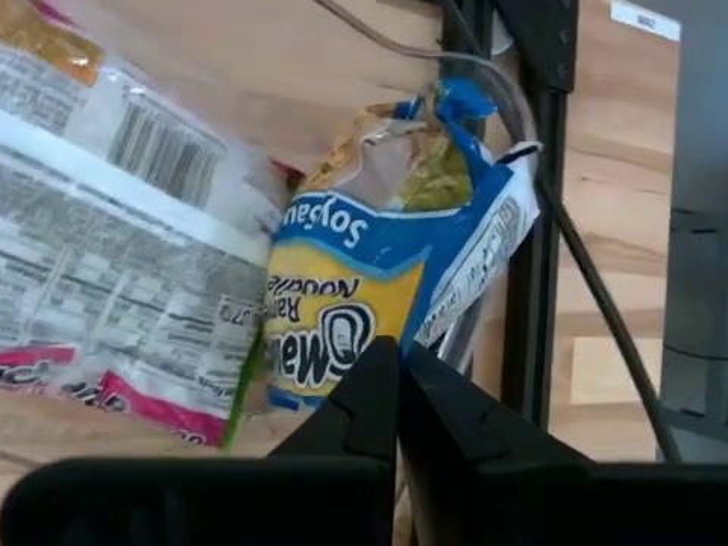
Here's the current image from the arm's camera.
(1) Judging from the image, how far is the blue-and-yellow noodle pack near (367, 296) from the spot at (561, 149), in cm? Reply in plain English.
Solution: The Euclidean distance from the blue-and-yellow noodle pack near (367, 296) to the spot at (561, 149) measures 22.0 cm.
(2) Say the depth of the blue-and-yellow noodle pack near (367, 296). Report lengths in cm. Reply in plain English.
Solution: In camera coordinates, the blue-and-yellow noodle pack near (367, 296) has a depth of 12.8 cm.
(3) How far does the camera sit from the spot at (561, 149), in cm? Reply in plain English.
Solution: The depth of the spot at (561, 149) is 29.6 cm.
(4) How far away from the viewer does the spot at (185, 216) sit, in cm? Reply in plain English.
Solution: Measured from the camera, the spot at (185, 216) is 14.4 cm away.
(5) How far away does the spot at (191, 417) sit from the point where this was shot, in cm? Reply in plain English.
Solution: From the viewpoint of this photo, the spot at (191, 417) is 16.0 cm away.
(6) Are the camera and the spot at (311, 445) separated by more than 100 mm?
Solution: no
